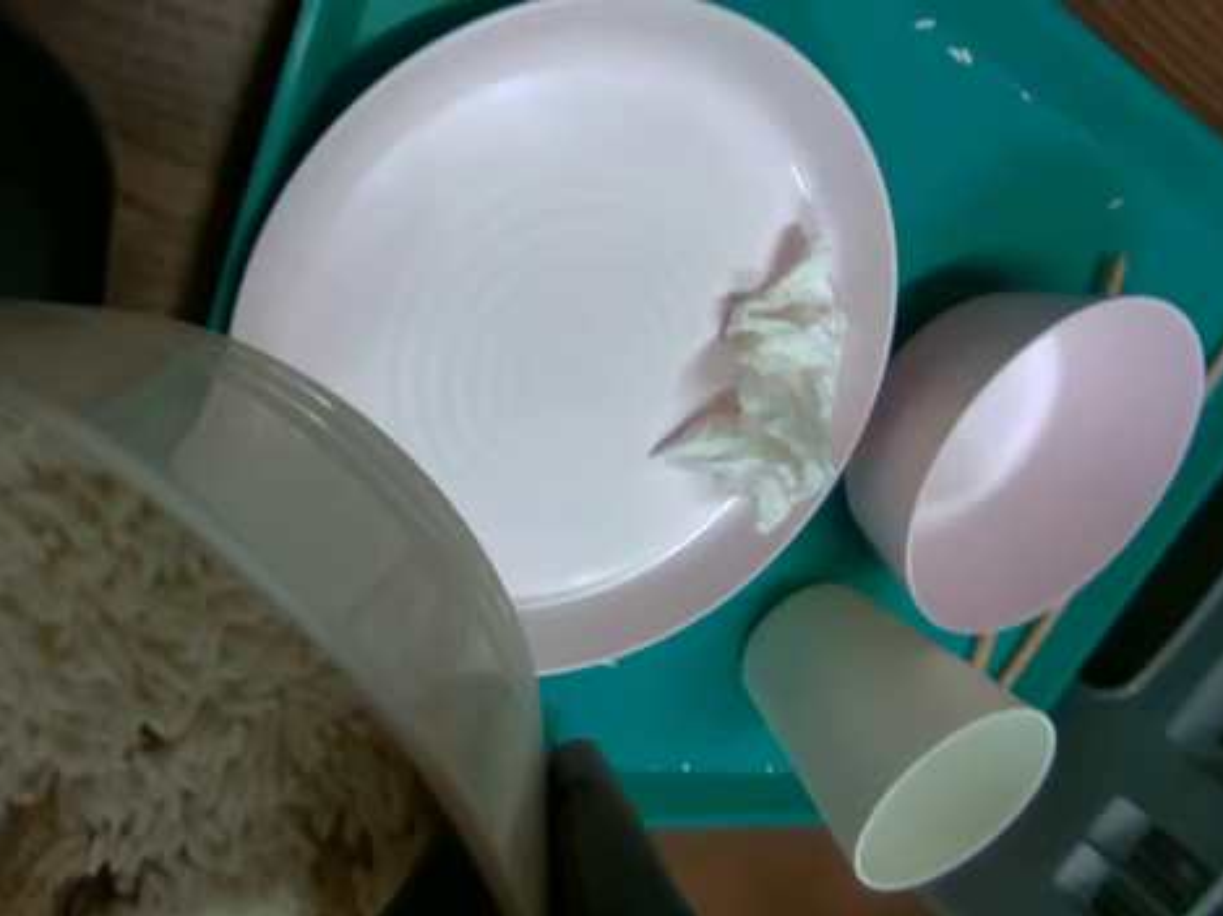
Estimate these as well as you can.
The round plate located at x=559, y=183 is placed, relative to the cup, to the left in this shot.
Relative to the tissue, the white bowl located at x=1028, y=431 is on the right in the image.
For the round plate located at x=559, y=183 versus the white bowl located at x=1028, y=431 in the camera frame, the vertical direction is up.
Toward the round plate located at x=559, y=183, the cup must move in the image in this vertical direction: up.
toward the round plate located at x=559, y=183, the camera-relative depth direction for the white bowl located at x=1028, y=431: closer
